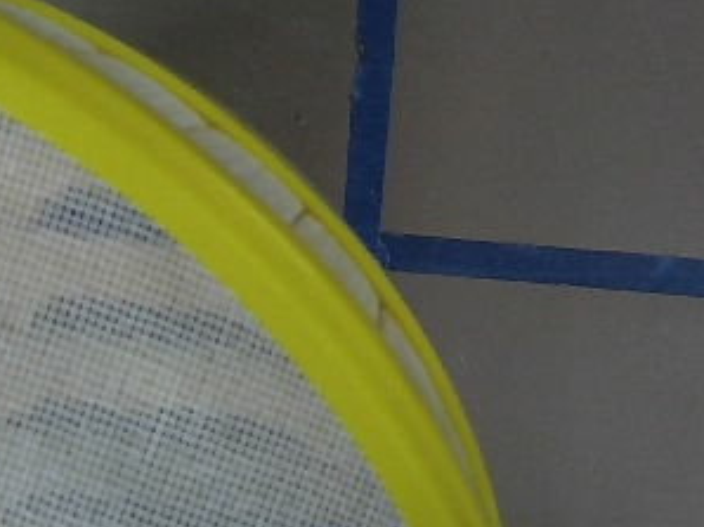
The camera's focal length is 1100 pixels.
what depth is the surface at (216,516) at
a. 2.8 inches
b. 6.0 inches
Answer:
b
camera to the surface at (64,483) longer than camera to the surface at (634,296)?
a. No
b. Yes
Answer:
a
the surface at (374,67) further from lens than the surface at (79,124)
a. No
b. Yes
Answer:
b
Tell me the distance from the viewpoint to the surface at (669,256).
a. 48.5 inches
b. 29.7 inches
c. 18.2 inches
d. 11.1 inches
Answer:
d
Could you check if the surface at (511,261) is closer to the camera than 30 inches?
a. No
b. Yes
Answer:
b
